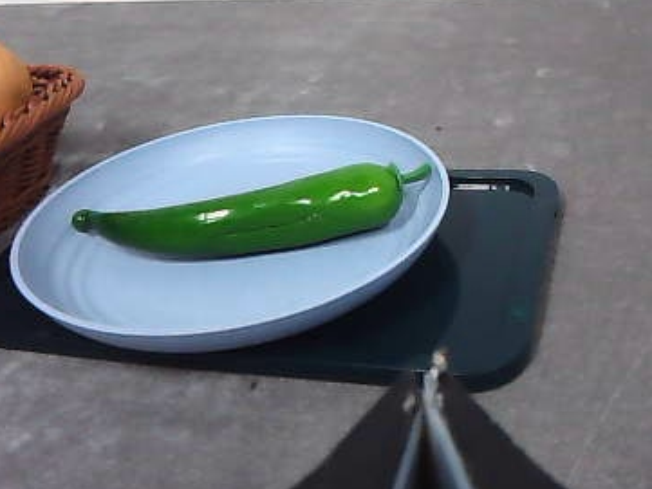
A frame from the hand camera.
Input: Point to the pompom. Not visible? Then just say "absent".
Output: absent
Input: Depth estimate for point [31, 253], please. I need it in centimeters.
Output: Roughly 38.5 centimeters
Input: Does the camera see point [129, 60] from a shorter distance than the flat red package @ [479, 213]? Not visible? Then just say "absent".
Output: absent
Input: Where in the image can you see a light blue plate? Not visible? Then just say "absent".
Output: [141, 302]
